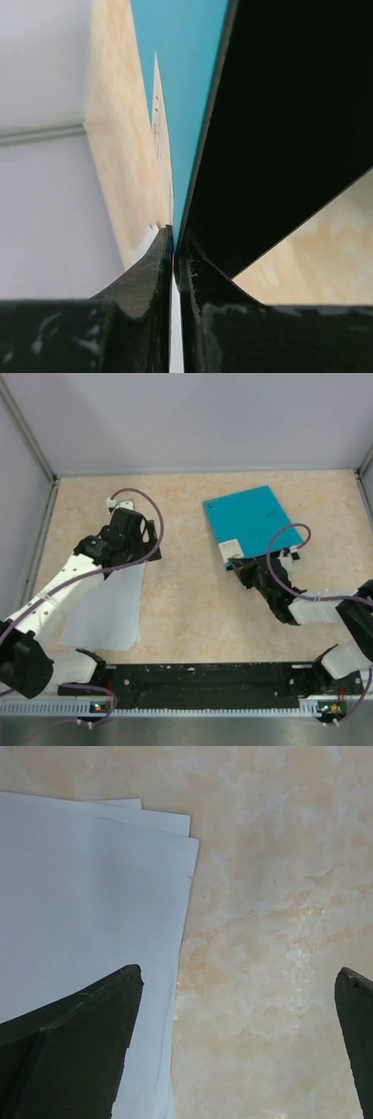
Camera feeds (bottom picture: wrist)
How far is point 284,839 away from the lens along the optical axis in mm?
280

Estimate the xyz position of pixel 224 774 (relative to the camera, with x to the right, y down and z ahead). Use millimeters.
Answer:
(31, -129, 271)

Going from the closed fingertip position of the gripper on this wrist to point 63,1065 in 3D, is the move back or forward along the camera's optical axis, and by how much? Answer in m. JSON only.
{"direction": "back", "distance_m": 0.057}

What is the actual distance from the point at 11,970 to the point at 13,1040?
0.809ft

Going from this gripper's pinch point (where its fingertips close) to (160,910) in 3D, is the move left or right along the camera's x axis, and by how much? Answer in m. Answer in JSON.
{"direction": "left", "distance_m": 0.042}

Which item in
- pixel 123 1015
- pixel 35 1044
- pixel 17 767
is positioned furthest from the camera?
pixel 17 767

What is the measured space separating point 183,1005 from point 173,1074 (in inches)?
2.69

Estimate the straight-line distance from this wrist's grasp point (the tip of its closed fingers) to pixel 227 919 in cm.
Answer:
14.8

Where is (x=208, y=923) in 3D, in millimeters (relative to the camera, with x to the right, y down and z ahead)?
(20, -8, 292)

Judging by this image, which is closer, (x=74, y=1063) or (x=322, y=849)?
(x=74, y=1063)

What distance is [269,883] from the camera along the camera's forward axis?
0.941ft

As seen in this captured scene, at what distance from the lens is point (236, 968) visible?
0.985 feet

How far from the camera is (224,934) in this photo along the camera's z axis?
294 mm

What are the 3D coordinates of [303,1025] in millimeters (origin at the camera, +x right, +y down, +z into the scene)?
(113, 90, 311)

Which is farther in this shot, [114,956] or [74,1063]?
[114,956]

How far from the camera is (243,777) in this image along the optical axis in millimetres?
271

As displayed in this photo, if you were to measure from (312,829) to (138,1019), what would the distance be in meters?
0.227

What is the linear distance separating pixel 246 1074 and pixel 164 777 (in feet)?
0.905

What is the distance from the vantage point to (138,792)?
0.895 ft

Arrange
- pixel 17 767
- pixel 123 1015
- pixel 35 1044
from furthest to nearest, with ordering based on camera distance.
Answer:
pixel 17 767
pixel 123 1015
pixel 35 1044

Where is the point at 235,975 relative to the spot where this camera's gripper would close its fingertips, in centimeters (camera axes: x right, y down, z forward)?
(2.4, 2.0, 15.4)

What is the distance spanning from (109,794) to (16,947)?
0.475 feet

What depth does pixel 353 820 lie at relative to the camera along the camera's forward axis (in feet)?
0.909

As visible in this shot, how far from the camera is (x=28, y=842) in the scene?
27.9 centimetres

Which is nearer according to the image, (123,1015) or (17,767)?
(123,1015)

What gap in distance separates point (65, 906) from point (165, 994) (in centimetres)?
11.1

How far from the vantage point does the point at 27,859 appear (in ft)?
0.924
